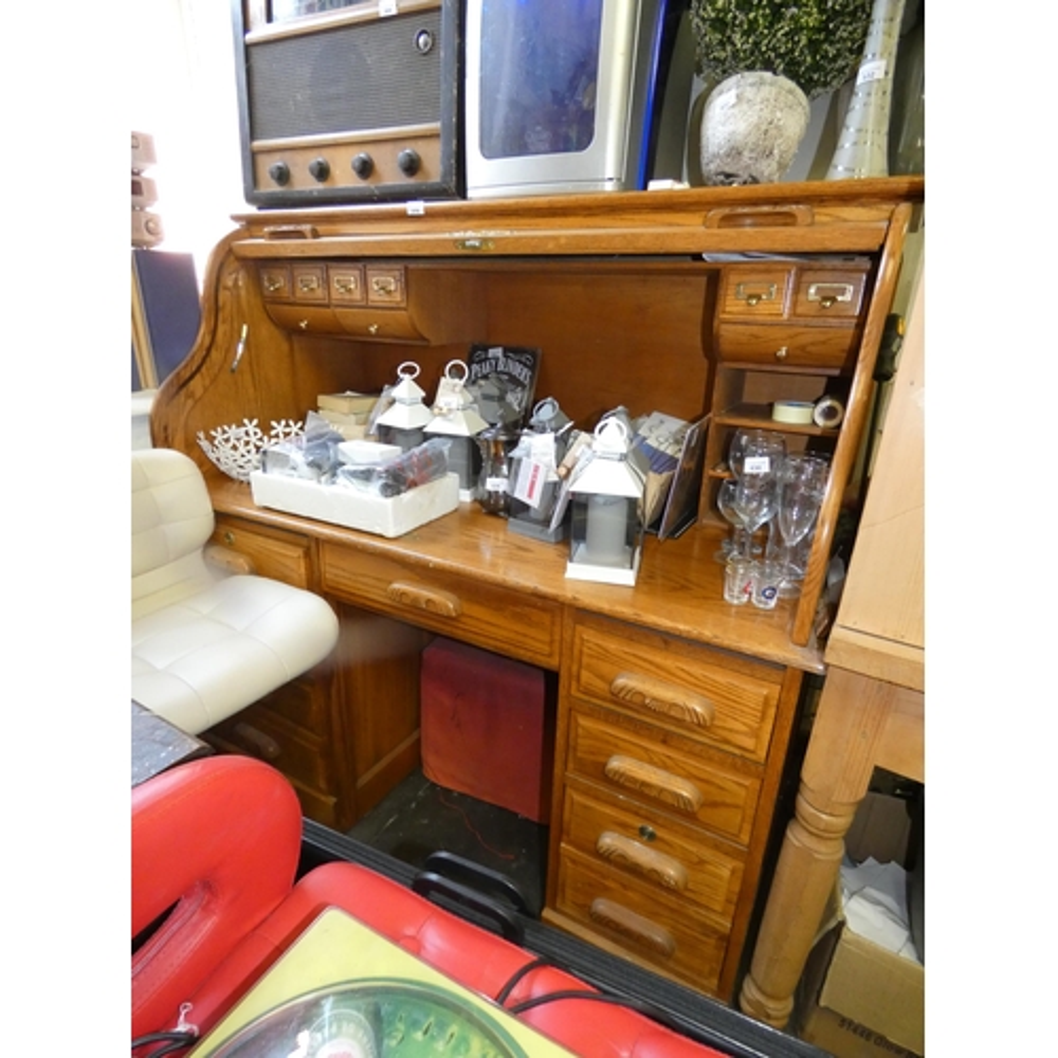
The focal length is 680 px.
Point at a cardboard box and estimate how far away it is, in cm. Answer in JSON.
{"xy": [356, 502], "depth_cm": 119.5}
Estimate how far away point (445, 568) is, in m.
1.111
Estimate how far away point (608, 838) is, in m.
1.120
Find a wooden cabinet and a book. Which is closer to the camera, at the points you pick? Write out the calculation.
Wooden cabinet: pixel (855, 695), depth ~ 87.9 cm
Book: pixel (502, 384), depth ~ 145.9 cm
Depths: 87.9 < 145.9
Answer: wooden cabinet
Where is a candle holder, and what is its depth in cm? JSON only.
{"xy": [608, 508], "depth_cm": 104.4}
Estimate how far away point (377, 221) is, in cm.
118.7
